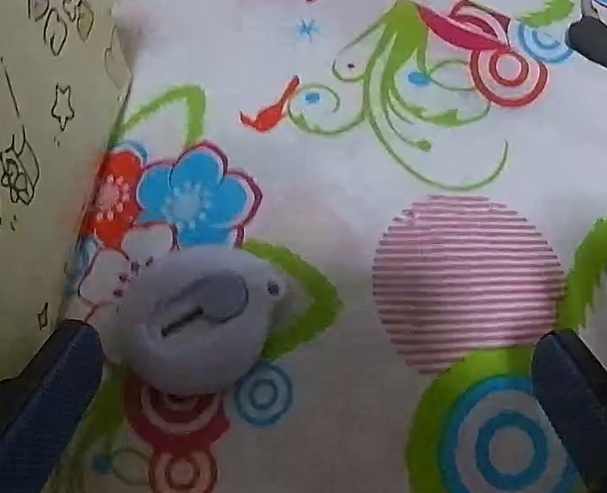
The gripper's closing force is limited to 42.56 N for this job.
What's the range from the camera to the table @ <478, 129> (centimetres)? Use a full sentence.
Relative to the camera, the table @ <478, 129> sits at a depth of 17 cm.
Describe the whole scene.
A white cloth printed with colourful flowers, circles and swirls covers the surface, and a small rounded plastic gadget rests on it. A cream item with dark line drawings is at the left edge. Dark gripper fingers show at the lower left and right.
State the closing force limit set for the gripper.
42.56 N
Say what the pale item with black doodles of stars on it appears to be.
A cream-coloured sheet or bag with line drawings
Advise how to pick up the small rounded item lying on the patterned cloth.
Close the fingers gently around its rounded sides and lift straight up so the cloth doesn't get pinched.
